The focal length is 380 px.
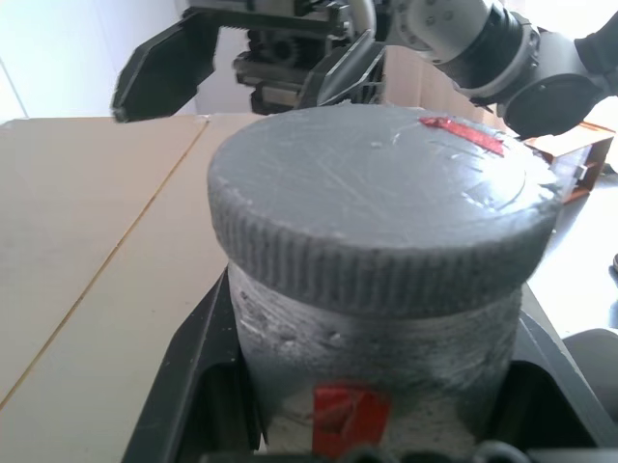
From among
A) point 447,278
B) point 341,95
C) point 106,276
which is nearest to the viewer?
point 447,278

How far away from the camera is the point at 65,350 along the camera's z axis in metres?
0.278

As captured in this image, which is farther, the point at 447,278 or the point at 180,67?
the point at 180,67

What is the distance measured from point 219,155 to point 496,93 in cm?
27.2

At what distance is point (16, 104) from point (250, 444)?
932 mm

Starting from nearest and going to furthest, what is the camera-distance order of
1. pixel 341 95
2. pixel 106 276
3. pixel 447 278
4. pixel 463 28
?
1. pixel 447 278
2. pixel 341 95
3. pixel 463 28
4. pixel 106 276

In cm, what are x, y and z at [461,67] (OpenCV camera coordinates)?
(10.3, -11.4, 25.7)

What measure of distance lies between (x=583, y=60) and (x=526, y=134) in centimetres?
5.9

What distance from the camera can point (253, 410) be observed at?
0.067 m

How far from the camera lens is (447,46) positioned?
242 millimetres

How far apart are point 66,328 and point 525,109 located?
39.0 centimetres

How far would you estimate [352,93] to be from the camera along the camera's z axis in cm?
12.5

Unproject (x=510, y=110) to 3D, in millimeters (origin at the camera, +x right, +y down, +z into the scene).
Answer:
(149, -92, 280)

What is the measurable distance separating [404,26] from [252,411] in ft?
0.769

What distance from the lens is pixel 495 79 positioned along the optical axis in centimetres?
26.1

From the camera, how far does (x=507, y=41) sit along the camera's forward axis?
246mm

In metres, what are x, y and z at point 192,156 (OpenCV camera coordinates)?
(-0.171, -0.111, 0.550)

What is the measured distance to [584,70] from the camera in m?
0.261

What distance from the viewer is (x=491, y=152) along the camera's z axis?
6.0 cm

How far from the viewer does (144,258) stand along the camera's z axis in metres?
0.365

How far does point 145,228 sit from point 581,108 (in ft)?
1.334

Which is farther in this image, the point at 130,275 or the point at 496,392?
the point at 130,275

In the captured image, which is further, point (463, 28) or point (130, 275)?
point (130, 275)
